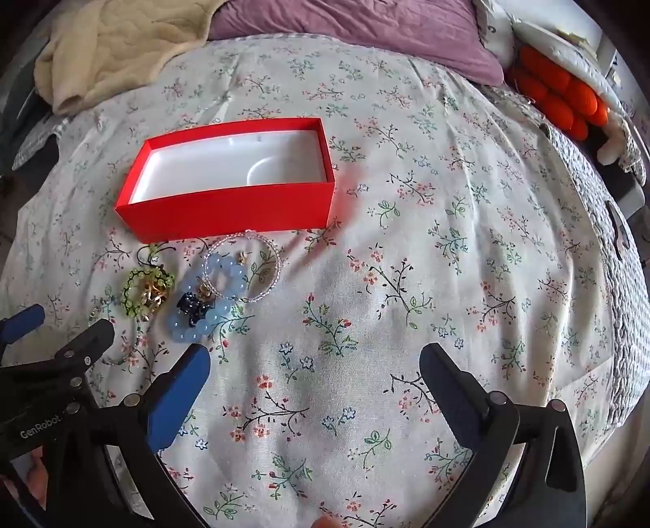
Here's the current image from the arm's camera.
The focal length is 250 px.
Which has the lower depth value, the point at x=236, y=431 or the point at x=440, y=297? Answer in JSON.
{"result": "point at x=236, y=431"}

Which has the lower depth value, the point at x=321, y=357 or the point at x=489, y=109? Answer in JSON.
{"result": "point at x=321, y=357"}

Which has the lower depth value, the point at x=143, y=140 or the point at x=262, y=306? Answer in JSON.
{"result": "point at x=262, y=306"}

camera to the point at x=311, y=155 distance pls
Use metres. No need to be exact. Answer in JSON.
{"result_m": 0.21}

What's the straight distance from the point at x=311, y=155 over to the point at x=489, y=109? Use metres. No need to be exact. Answer in JSON.
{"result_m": 0.40}

